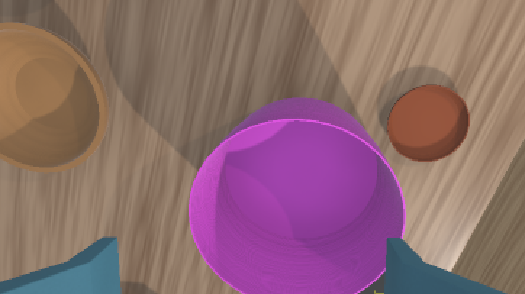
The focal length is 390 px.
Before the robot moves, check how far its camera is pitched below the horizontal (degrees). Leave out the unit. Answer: 67
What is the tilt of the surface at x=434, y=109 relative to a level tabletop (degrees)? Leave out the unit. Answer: 0
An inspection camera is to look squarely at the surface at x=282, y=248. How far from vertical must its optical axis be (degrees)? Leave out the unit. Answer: 84
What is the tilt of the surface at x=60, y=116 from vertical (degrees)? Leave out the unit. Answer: 90
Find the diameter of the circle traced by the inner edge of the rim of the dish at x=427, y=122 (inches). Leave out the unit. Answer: 2
